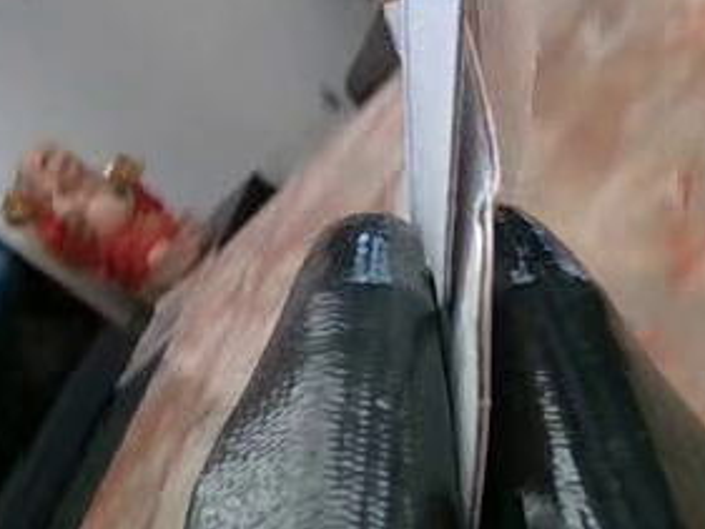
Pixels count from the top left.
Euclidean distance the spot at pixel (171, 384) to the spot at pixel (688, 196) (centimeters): 53.3
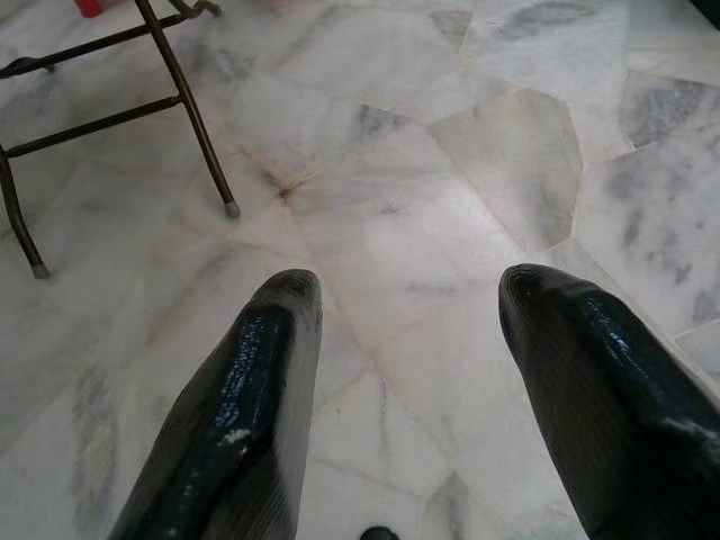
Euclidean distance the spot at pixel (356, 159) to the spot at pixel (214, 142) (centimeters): 31.0
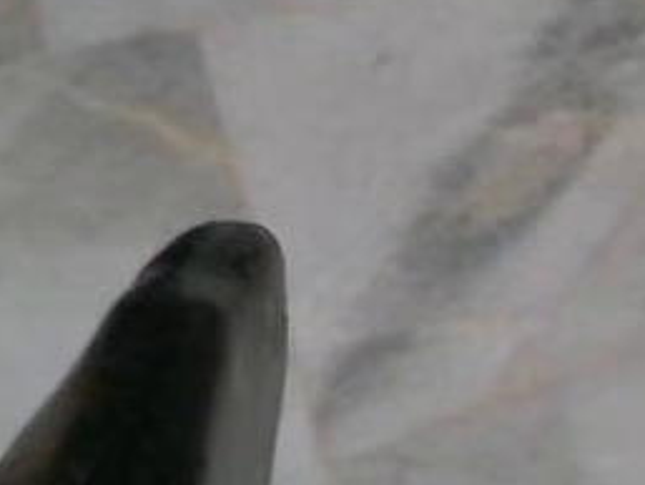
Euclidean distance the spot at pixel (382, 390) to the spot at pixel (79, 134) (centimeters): 32.6
